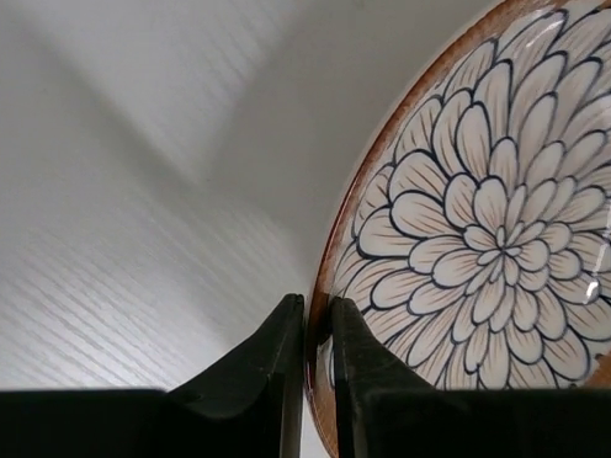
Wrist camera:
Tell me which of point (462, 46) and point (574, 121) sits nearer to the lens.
Point (462, 46).
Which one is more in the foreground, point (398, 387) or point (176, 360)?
Point (398, 387).
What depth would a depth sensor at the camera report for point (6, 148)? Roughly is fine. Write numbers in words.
One hundred thirty-six millimetres.
